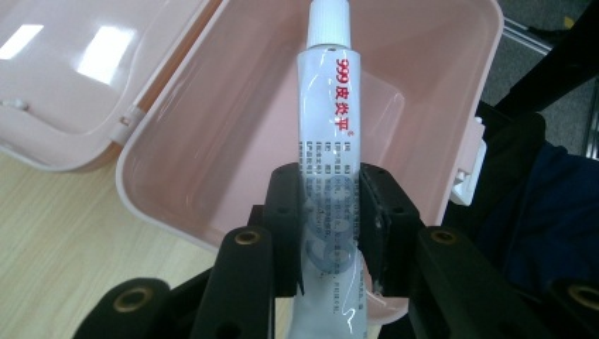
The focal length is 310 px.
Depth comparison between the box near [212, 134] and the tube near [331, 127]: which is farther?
the box
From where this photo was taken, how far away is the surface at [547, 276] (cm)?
approx. 30.5 centimeters
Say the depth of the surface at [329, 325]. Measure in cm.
approx. 9.6 centimeters
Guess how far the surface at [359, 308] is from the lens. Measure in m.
approx. 0.098 meters
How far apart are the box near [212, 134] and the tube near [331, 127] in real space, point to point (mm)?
approx. 189 millimeters
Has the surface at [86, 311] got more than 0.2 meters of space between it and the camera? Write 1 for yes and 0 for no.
1
